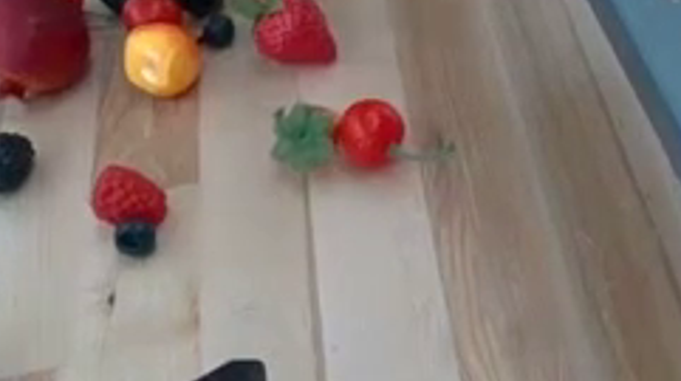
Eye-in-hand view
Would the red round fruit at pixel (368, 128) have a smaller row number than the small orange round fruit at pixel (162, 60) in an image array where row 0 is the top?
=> No
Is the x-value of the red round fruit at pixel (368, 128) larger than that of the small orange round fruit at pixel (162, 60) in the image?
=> Yes
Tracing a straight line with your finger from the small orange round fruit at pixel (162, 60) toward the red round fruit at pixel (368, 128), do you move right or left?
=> Right
